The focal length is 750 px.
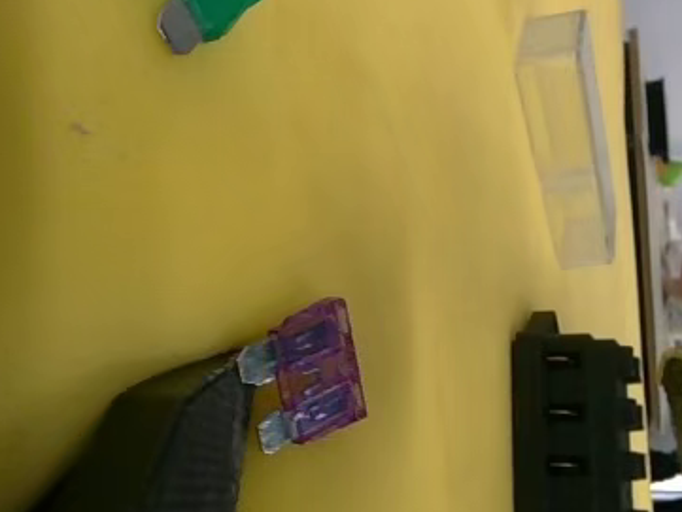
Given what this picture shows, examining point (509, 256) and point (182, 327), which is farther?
point (509, 256)

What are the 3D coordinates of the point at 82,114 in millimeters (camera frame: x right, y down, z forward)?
(-26, -14, 76)

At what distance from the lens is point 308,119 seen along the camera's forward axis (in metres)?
0.116

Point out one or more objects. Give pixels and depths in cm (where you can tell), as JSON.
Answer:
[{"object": "purple fuse", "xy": [314, 395], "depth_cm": 9.8}, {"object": "clear cover", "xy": [569, 138]}]

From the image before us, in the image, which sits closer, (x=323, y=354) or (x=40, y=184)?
(x=40, y=184)

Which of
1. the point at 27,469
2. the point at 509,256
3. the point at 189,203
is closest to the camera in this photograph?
the point at 27,469

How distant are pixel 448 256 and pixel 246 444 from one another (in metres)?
0.087

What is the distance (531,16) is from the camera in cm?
28.5

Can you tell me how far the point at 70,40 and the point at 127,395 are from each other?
0.036 meters

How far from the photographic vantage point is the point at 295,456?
0.337ft

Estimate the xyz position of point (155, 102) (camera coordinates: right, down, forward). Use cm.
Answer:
(-2.1, -1.7, 8.6)

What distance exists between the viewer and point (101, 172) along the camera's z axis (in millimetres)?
77

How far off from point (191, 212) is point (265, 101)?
2.4cm

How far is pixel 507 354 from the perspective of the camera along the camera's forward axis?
205 millimetres

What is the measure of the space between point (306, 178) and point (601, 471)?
0.432 feet

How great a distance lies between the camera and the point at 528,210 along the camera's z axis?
25.2cm

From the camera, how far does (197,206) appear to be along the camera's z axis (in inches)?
3.55

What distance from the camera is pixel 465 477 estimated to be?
0.543ft
